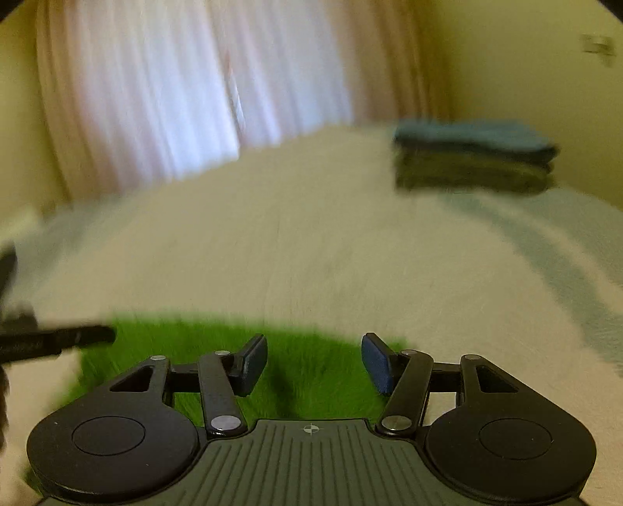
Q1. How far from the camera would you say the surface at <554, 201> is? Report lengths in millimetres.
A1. 313 mm

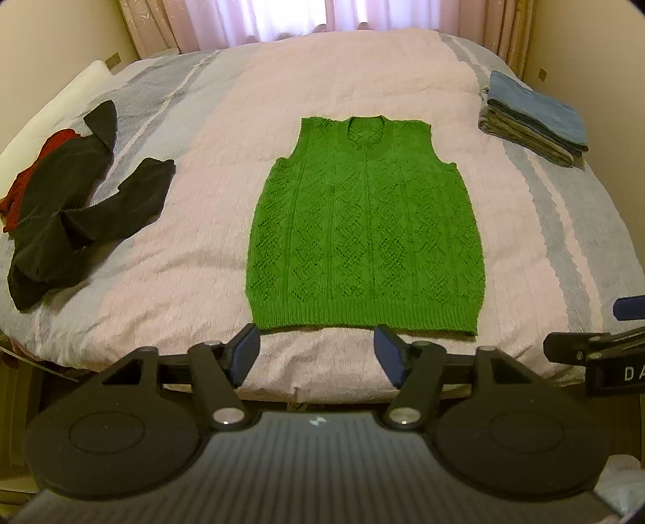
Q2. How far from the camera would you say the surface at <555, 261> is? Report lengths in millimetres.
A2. 421 mm

